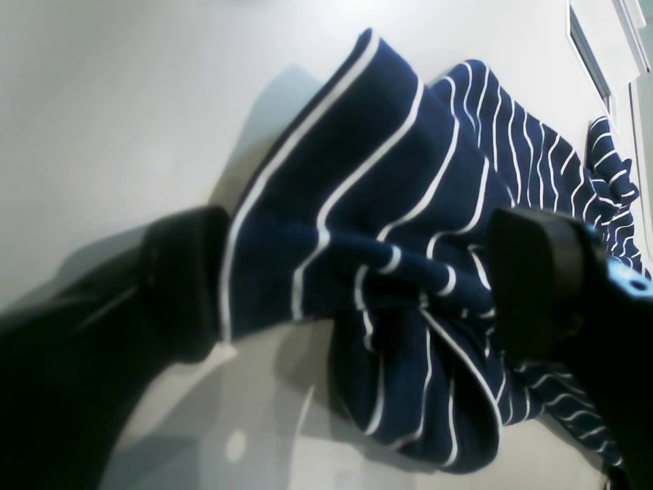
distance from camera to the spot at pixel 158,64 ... 0.109 m
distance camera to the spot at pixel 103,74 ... 0.100 m
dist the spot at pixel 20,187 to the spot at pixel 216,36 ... 0.069 m
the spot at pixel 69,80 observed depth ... 0.096 m
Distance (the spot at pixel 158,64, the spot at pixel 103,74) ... 0.015 m
